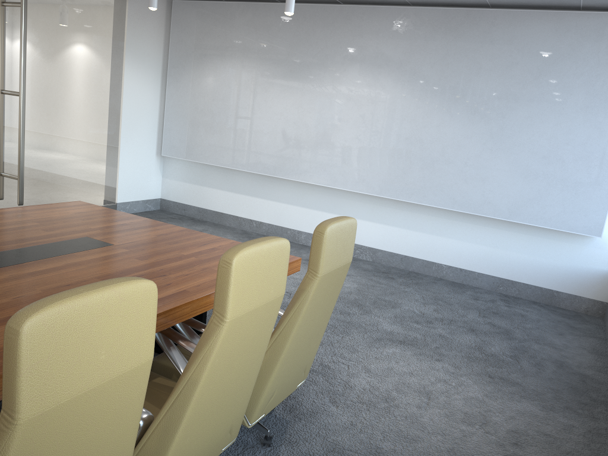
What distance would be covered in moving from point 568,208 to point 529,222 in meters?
0.45

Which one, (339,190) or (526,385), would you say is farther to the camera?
(339,190)

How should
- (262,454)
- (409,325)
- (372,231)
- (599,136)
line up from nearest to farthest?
(262,454) < (409,325) < (599,136) < (372,231)

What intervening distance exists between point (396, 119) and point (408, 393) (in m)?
4.09

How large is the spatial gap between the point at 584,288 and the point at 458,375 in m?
3.05

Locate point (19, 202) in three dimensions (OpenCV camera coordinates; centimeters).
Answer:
(-357, -32, 663)

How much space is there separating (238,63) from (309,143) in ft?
5.59

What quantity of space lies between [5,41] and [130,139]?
239 cm

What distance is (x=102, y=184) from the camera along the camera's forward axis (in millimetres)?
8046

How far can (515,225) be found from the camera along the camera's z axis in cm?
669

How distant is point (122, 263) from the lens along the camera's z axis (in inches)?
126

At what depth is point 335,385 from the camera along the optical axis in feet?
12.8

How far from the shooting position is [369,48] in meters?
7.03

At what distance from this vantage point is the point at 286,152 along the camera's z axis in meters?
7.79

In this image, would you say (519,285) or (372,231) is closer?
(519,285)

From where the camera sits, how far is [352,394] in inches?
149

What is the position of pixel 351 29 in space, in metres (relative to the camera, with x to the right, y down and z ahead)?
(0.64, -2.68, 7.10)

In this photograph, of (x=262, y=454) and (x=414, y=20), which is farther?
(x=414, y=20)

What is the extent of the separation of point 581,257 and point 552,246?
1.13ft

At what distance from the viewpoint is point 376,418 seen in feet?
11.5

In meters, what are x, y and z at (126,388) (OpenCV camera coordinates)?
(-0.51, 0.46, 1.50)

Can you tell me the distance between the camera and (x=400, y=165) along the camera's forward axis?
704 cm

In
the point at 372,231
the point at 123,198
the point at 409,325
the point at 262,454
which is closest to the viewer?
the point at 262,454
